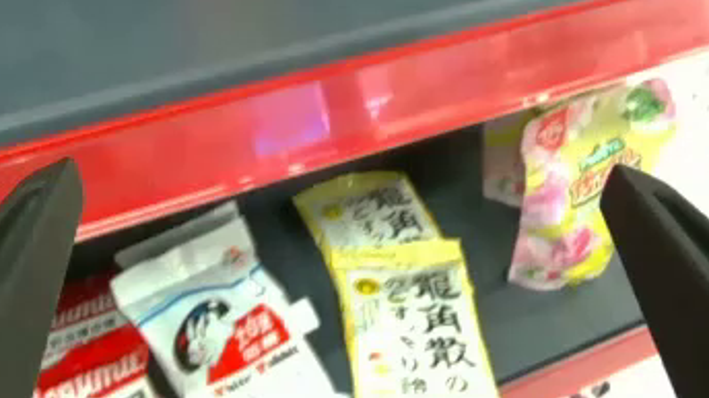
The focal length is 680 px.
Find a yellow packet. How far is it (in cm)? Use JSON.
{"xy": [400, 308], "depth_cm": 65.4}
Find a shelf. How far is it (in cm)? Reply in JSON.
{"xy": [318, 102], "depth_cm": 25.8}
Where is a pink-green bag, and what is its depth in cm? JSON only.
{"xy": [565, 184], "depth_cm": 60.8}
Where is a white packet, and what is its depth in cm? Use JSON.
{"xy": [225, 349], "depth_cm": 60.5}
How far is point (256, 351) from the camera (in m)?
0.608
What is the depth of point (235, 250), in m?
0.670
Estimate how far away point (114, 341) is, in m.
0.611
